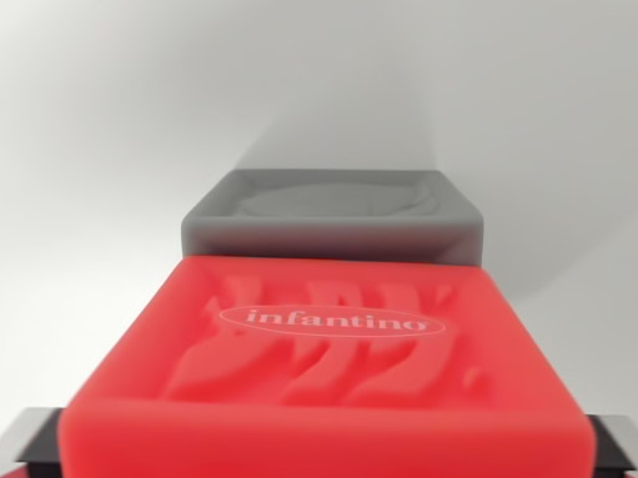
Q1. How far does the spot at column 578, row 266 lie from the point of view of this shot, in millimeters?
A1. Estimated at 167mm.

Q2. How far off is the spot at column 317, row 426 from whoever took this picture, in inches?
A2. 2.7in, roughly.

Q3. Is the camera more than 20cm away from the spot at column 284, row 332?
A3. no

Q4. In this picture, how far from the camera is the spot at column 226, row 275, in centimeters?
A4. Estimated at 10.5cm.

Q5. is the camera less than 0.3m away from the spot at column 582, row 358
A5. yes

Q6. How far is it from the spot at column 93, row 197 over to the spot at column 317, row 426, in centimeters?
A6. It comes to 11.9cm.

